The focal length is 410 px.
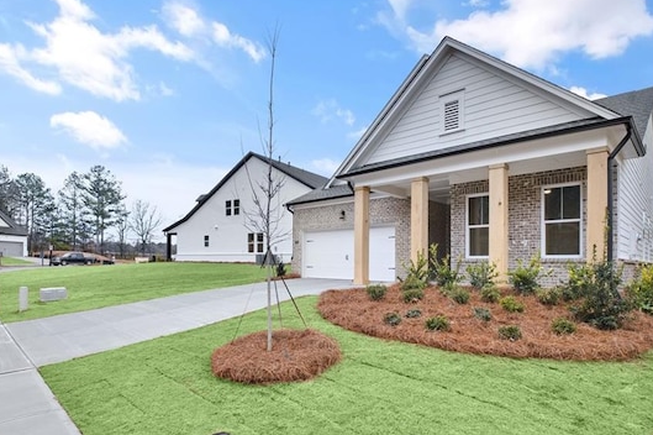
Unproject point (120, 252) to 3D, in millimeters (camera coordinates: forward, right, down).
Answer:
(52925, -26986, 4592)

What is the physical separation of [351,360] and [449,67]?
29.3ft

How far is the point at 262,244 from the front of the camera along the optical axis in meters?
26.6

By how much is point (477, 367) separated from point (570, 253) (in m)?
6.74

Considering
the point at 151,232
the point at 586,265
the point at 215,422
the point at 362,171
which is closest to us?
the point at 215,422

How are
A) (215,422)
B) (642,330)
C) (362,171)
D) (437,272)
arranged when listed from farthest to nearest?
(362,171) → (437,272) → (642,330) → (215,422)

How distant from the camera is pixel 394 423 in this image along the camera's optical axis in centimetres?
362

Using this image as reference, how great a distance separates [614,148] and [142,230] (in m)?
50.7

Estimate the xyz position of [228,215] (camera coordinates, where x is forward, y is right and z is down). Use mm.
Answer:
(29103, -7014, -141)

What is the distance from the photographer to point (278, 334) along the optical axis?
6.23 meters

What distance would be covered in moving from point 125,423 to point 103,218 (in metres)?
56.9

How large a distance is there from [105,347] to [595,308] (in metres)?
7.93

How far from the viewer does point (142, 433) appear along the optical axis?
3.79 m

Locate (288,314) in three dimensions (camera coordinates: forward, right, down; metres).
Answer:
(8.21, -0.77, 1.94)

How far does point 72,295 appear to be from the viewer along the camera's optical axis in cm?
1325

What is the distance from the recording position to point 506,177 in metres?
9.71

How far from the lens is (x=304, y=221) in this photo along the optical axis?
17.6m

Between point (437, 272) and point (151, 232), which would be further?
point (151, 232)

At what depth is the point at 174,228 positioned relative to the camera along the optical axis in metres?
32.7

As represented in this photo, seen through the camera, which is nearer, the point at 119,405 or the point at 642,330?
the point at 119,405

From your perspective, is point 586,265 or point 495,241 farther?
point 495,241

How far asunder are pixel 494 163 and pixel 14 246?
58.4m

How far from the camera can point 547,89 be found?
9243 millimetres
